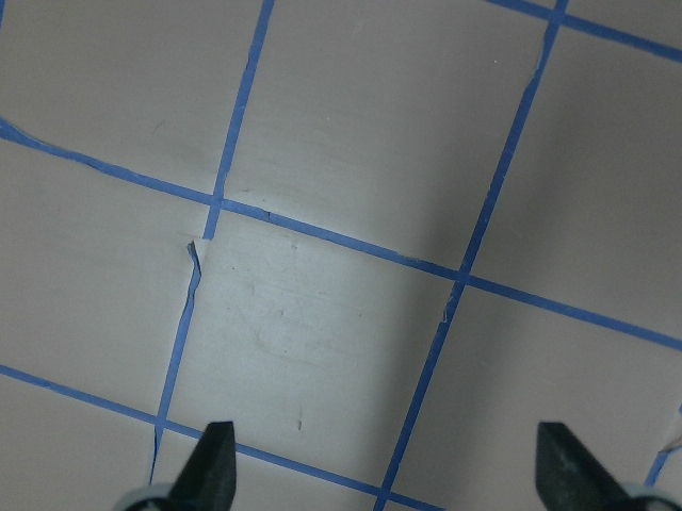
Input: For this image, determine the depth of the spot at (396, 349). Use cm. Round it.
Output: 48 centimetres
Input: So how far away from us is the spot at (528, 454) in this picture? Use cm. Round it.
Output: 48 centimetres
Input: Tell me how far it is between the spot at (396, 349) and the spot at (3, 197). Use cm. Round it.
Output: 42 centimetres
